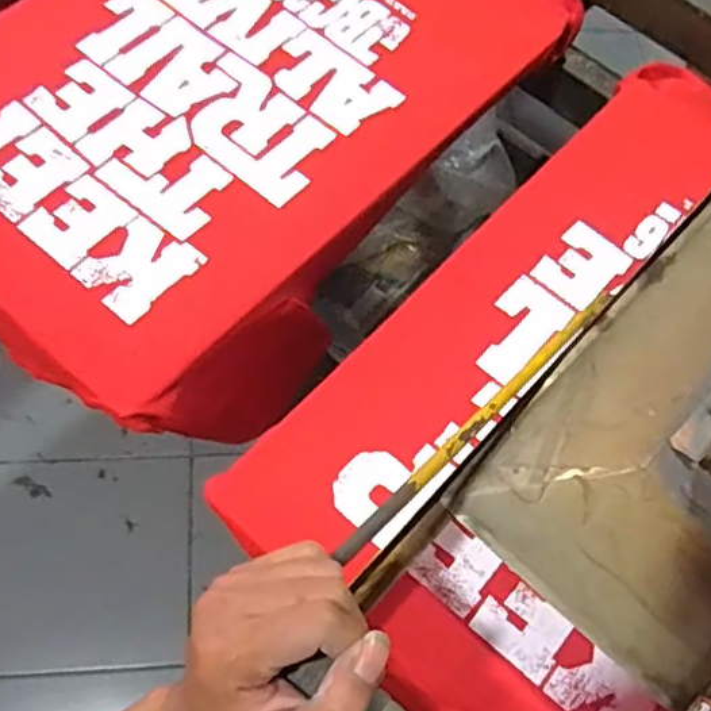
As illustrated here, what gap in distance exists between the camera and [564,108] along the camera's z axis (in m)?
0.89

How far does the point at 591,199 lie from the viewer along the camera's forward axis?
2.371 ft

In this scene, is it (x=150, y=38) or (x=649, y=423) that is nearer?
(x=649, y=423)

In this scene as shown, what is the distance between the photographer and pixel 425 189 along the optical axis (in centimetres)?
132.4

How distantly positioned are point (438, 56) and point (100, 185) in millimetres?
355

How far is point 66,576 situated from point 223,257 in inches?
39.70

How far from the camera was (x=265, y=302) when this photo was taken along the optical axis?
0.64 m

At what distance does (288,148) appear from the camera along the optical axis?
0.72m

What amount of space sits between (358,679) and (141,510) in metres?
1.26

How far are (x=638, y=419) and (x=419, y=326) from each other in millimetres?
194

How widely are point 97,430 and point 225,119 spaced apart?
0.96 m

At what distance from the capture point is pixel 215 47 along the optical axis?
763 mm

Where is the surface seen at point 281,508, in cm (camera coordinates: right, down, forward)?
(-5.5, 11.4, 55.8)

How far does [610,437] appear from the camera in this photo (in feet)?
1.64

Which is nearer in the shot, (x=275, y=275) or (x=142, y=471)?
(x=275, y=275)

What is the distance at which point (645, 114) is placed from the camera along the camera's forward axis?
785 mm

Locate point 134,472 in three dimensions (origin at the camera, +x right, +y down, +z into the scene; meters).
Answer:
(-0.439, 0.234, 1.495)

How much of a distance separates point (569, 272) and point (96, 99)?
0.46 m

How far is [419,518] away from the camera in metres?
0.51

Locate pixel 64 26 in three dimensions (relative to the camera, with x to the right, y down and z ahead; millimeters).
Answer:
(-279, -312, 752)

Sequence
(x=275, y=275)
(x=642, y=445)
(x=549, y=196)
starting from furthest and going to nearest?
(x=549, y=196) > (x=275, y=275) > (x=642, y=445)

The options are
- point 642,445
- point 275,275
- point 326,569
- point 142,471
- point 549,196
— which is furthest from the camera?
point 142,471

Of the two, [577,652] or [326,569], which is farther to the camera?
[577,652]
